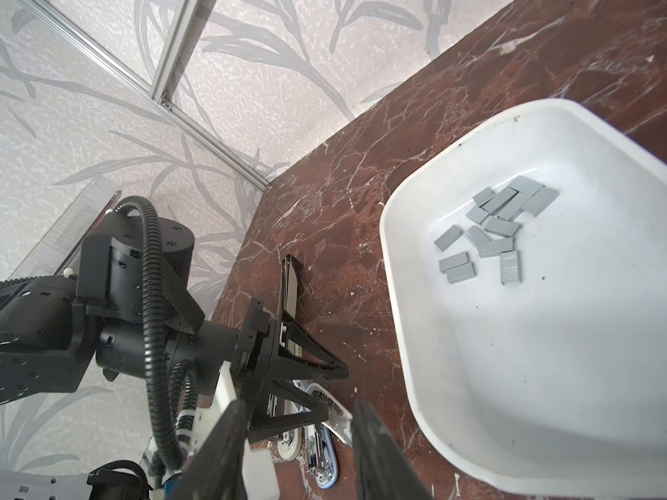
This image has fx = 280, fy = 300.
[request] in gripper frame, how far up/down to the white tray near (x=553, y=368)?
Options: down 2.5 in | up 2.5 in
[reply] down 2.5 in
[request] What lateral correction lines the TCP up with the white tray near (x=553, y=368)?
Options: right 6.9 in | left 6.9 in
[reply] right 6.9 in
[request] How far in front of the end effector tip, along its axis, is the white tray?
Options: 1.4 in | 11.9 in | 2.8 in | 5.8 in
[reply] 2.8 in
